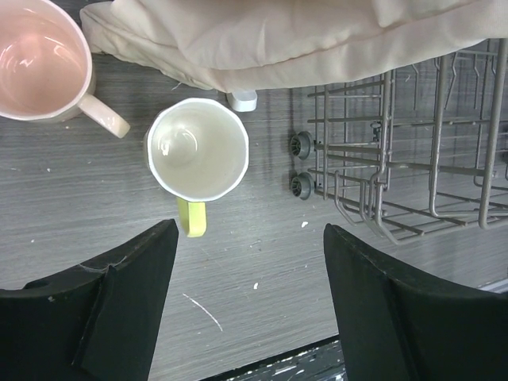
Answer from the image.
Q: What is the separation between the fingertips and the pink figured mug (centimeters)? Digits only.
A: 26.8
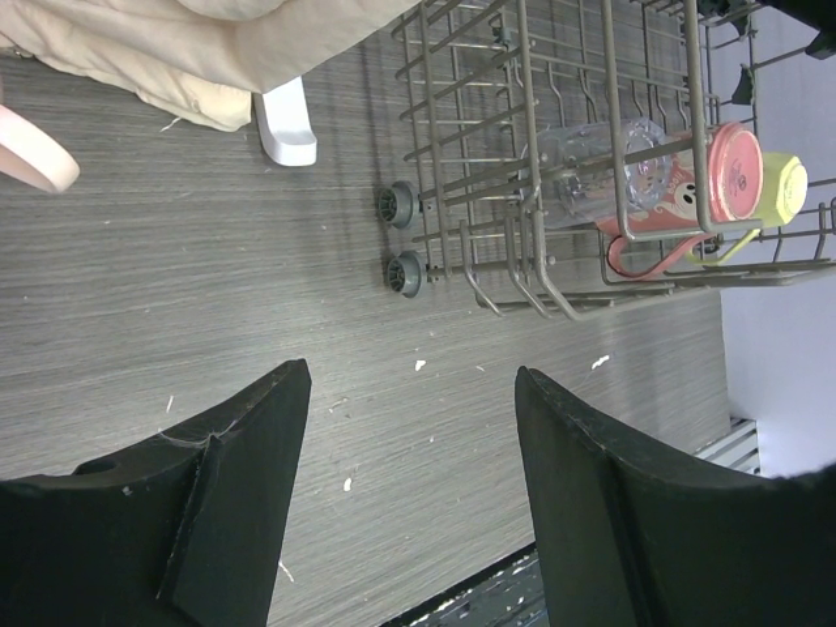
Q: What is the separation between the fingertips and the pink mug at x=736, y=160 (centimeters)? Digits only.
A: 38.0
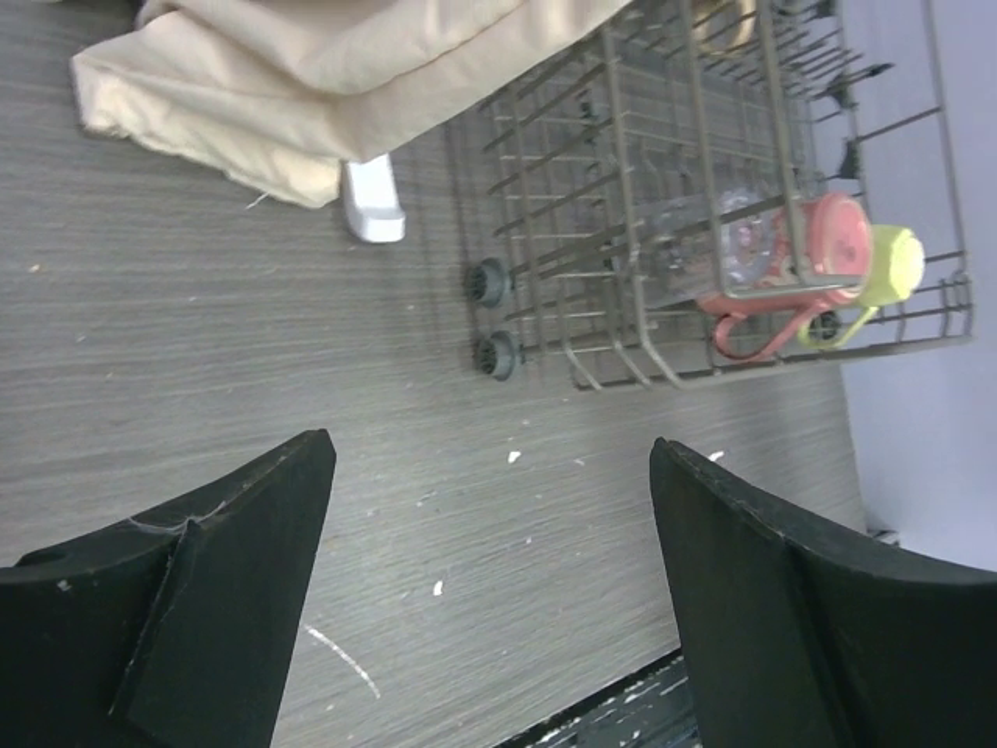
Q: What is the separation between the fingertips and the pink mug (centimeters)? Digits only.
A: 41.4
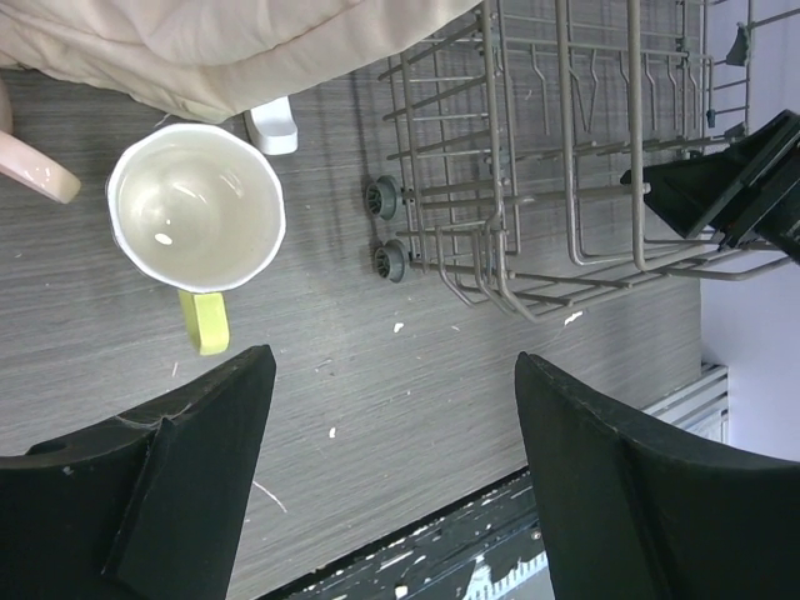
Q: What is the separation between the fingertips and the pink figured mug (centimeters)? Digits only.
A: 20.7
